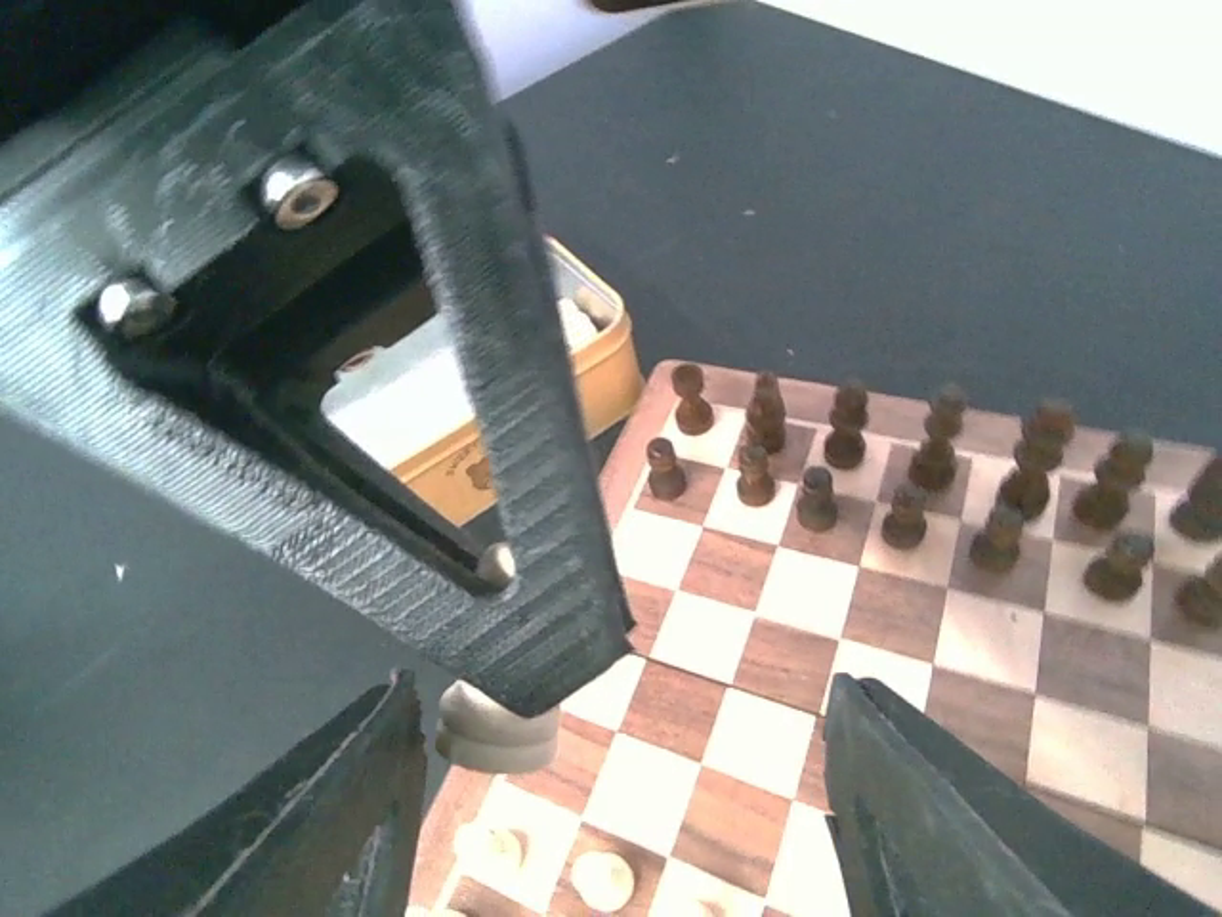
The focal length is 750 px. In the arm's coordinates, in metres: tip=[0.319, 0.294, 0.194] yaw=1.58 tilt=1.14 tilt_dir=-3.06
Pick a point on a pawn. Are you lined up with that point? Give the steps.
Pawn: pixel (1114, 574)
Going straight down, the gripper lands at: (624, 721)
Gap right in the image ~ 0.138 m
Gap up in the image ~ 0.091 m
Image right, in the arm's axes = (cos(yaw), sin(yaw)) = (cos(1.58), sin(1.58)) = (-0.009, 1.000)
Image up, in the arm's axes = (-sin(yaw), cos(yaw)) = (-1.000, -0.009)
Move = gap right * image right + gap up * image up = 0.138 * (-0.009, 1.000) + 0.091 * (-1.000, -0.009) = (-0.092, 0.137) m
New position = tip + move = (0.319, 0.294) + (-0.092, 0.137) = (0.227, 0.431) m
Length of the move = sqrt((-0.092)**2 + 0.137**2) = 0.165 m
Lined up (within 0.02 m)? 0.165 >= 0.02, so no
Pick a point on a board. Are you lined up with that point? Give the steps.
Board: pixel (684, 772)
Going straight down, the gripper lands at: (624, 721)
Gap right in the image ~ -0.009 m (measured in the arm's xy plane; from this camera angle, the point appears right of the landing spot)
Gap up in the image ~ 0.040 m (measured in the arm's xy plane; from this camera angle, the point appears below the landing spot)
Image right, in the arm's axes = (cos(yaw), sin(yaw)) = (cos(1.58), sin(1.58)) = (-0.009, 1.000)
Image up, in the arm's axes = (-sin(yaw), cos(yaw)) = (-1.000, -0.009)
Move = gap right * image right + gap up * image up = -0.009 * (-0.009, 1.000) + 0.040 * (-1.000, -0.009) = (-0.040, -0.009) m
New position = tip + move = (0.319, 0.294) + (-0.040, -0.009) = (0.279, 0.285) m
Length of the move = sqrt((-0.040)**2 + (-0.009)**2) = 0.041 m
Lined up (within 0.02 m)? 0.041 >= 0.02, so no
